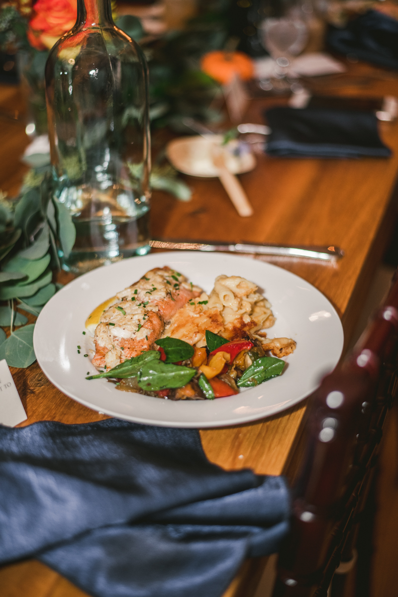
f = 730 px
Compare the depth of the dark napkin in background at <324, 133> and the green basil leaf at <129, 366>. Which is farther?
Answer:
dark napkin in background
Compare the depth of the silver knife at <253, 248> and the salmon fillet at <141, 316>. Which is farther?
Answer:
silver knife
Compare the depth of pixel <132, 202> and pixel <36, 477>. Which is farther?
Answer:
pixel <132, 202>
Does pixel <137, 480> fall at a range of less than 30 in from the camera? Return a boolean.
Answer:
True
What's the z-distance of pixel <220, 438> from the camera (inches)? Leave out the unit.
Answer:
23.3
